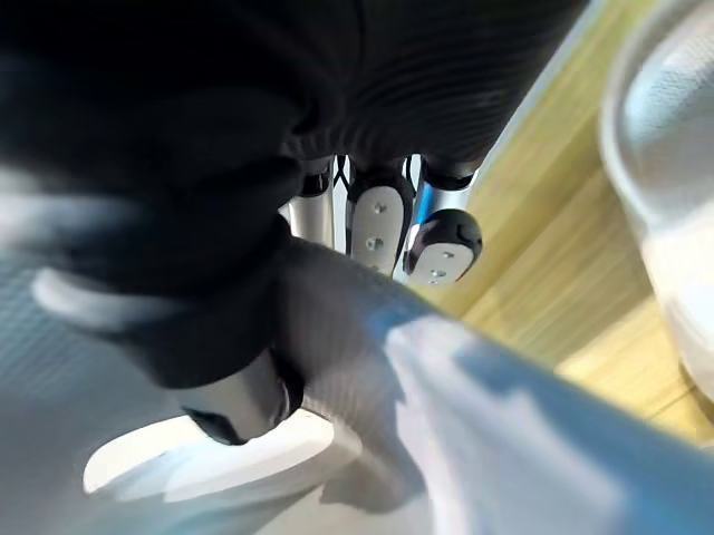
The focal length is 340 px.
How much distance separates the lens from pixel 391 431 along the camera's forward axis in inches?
2.97

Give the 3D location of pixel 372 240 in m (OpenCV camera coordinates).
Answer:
(0.008, -0.013, 0.109)

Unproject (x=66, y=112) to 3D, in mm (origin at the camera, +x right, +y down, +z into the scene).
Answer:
(-30, -18, 35)

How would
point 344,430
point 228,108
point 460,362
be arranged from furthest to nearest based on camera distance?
point 344,430 > point 460,362 > point 228,108

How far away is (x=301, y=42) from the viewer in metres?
0.041

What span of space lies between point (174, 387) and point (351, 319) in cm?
3.6

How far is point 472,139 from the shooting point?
7.3cm

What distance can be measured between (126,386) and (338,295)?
43 millimetres

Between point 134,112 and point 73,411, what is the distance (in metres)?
0.058

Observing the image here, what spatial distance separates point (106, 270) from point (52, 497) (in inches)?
2.51

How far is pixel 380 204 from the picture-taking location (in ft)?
0.322

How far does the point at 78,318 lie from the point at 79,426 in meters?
0.032

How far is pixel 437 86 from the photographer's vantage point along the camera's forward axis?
57 mm

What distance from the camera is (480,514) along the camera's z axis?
61 millimetres

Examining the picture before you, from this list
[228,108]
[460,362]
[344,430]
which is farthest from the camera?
[344,430]

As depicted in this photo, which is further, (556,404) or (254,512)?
(254,512)

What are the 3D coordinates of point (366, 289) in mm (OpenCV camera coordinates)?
(4, 2, 72)

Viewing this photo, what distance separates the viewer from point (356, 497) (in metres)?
0.083

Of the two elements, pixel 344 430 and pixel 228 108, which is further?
pixel 344 430

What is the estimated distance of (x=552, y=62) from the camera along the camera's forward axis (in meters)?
0.231

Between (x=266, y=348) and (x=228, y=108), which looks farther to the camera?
(x=266, y=348)

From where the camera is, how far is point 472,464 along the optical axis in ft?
0.206

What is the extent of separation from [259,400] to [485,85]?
7.5 centimetres
